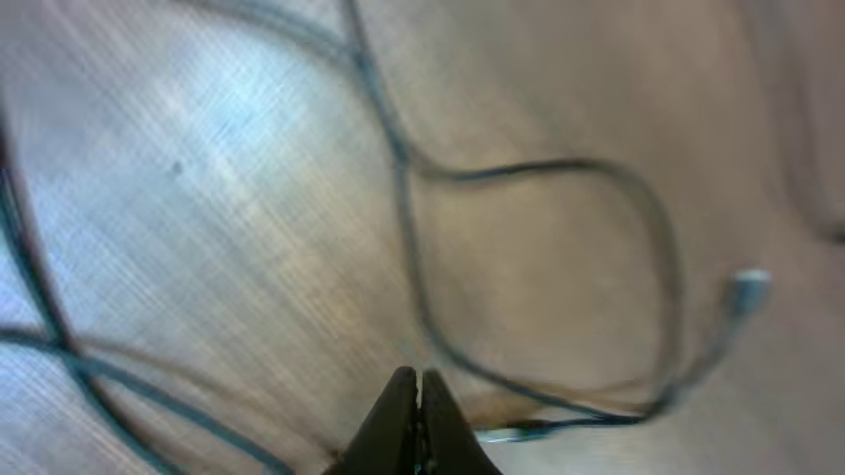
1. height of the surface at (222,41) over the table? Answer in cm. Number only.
0.0
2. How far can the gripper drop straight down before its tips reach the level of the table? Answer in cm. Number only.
8.4
